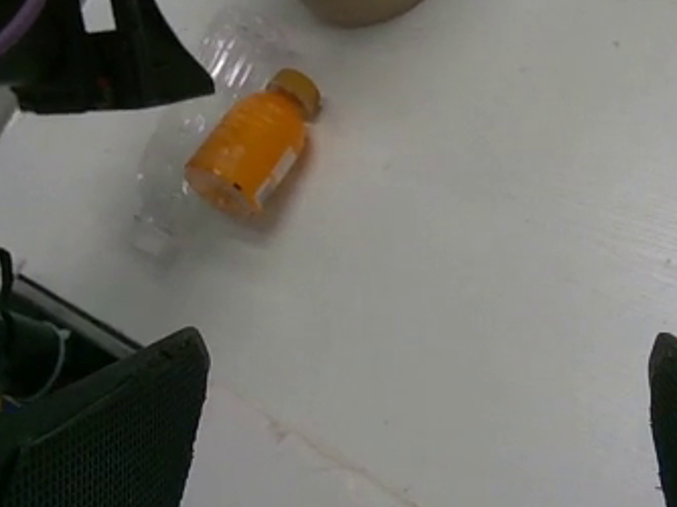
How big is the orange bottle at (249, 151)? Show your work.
Physical span ≈ 12.3 cm
Opposite edges: (211, 204), (306, 77)
Apparent span = √((306 − 211)² + (204 − 77)²) = 159 px
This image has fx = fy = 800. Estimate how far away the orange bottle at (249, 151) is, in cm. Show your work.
Depth = focal length × physical span / apparent span = 800 × 12.3 / 159 = 61.9 cm
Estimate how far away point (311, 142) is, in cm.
63.3
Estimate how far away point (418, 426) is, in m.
0.513
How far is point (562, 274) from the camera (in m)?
0.512
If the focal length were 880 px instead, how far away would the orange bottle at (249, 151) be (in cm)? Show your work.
Depth = focal length × physical span / apparent span = 880 × 12.3 / 159 = 68.1 cm
